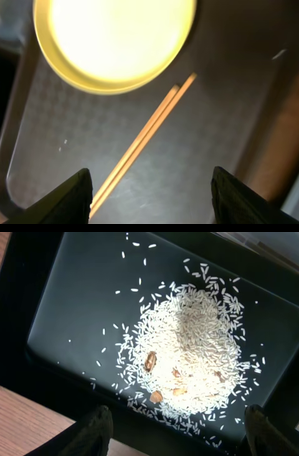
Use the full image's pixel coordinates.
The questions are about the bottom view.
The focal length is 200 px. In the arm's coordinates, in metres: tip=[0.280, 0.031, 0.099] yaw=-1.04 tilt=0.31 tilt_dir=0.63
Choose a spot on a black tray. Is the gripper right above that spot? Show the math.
Black tray: at (69, 306)
Going straight down, the gripper lands at: (178, 363)
Offset right in the image ≈ -0.110 m
Offset up in the image ≈ 0.055 m
Image right, in the arm's axes = (cos(yaw), sin(yaw)) = (cos(-1.04), sin(-1.04)) = (0.506, -0.862)
Image up, in the arm's axes = (-sin(yaw), cos(yaw)) = (0.862, 0.506)
Move = offset right × image right + offset up × image up = -0.110 × (0.506, -0.862) + 0.055 × (0.862, 0.506) = (-0.008, 0.123) m
Goal = tip + move = (0.280, 0.031) + (-0.008, 0.123) = (0.272, 0.154) m
Distance to move = √((-0.008)² + 0.123²) = 0.123 m
Lined up (within 0.02 m)? 0.123 ≥ 0.02, so no
